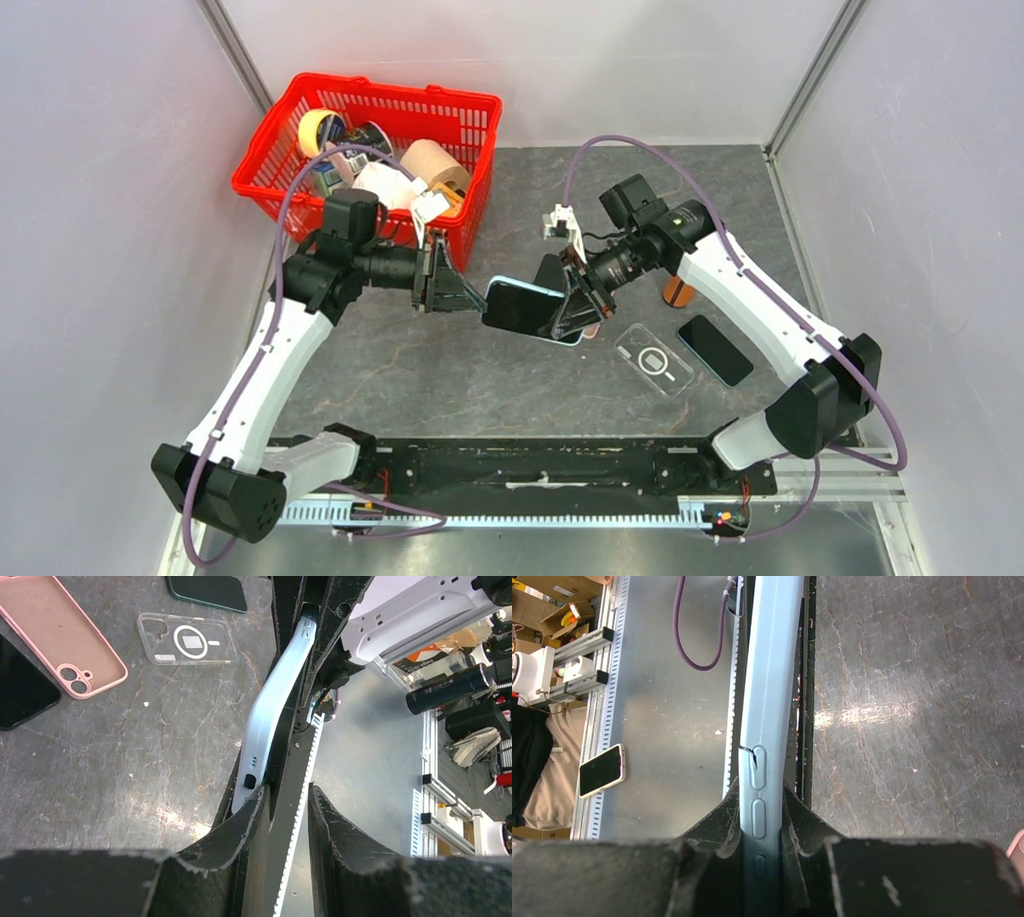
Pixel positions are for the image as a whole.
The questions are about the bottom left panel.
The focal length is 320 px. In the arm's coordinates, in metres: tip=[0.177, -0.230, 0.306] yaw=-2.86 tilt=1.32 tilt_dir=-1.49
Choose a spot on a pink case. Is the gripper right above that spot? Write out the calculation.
Pink case: pixel (52, 630)
Where the gripper would land: (127, 840)
Offset right in the picture ~ -0.123 m
Offset up in the picture ~ 0.229 m
Picture right, in the arm's axes = (cos(yaw), sin(yaw)) = (cos(-2.86), sin(-2.86)) = (-0.961, -0.278)
Picture up, in the arm's axes = (-sin(yaw), cos(yaw)) = (0.278, -0.961)
Move = offset right * picture right + offset up * picture up = -0.123 * (-0.961, -0.278) + 0.229 * (0.278, -0.961) = (0.182, -0.186) m
New position = tip + move = (0.177, -0.230) + (0.182, -0.186) = (0.359, -0.416) m
Distance to move = sqrt(0.182**2 + (-0.186)**2) = 0.260 m
Lined up (within 0.02 m)? 0.260 >= 0.02, so no
